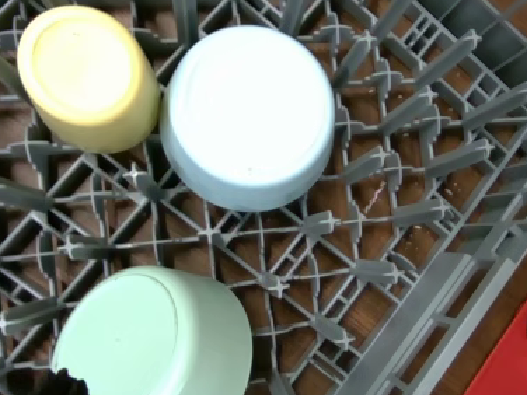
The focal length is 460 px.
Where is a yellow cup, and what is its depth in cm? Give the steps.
Location: (86, 73)
Endpoints: (34, 106), (141, 52)
Span in pixels = √((141 - 34)² + (106 - 52)²) = 120 px
Physical span ≈ 5.8 cm
Distance from the camera = focal length × physical span / span in pixels = 460 × 5.8 / 120 = 22.2 cm
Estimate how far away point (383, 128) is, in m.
0.362
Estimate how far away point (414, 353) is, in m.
0.308
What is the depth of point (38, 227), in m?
0.322
